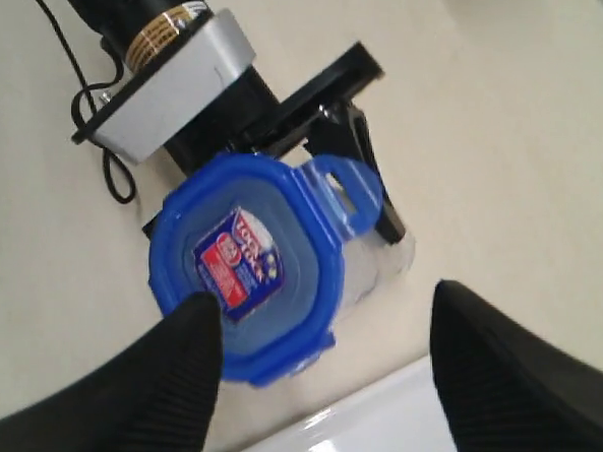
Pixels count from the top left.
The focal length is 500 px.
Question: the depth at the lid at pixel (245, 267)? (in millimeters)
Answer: Approximately 193 millimeters.

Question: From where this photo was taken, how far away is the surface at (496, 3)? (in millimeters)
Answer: Roughly 457 millimeters.

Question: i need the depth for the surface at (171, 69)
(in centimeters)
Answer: 18.3 centimeters, roughly.

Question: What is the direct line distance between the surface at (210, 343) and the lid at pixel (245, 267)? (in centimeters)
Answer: The distance is about 8.9 centimeters.

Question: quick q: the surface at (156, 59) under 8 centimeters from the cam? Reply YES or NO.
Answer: NO

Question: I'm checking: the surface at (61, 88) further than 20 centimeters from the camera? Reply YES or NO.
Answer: YES

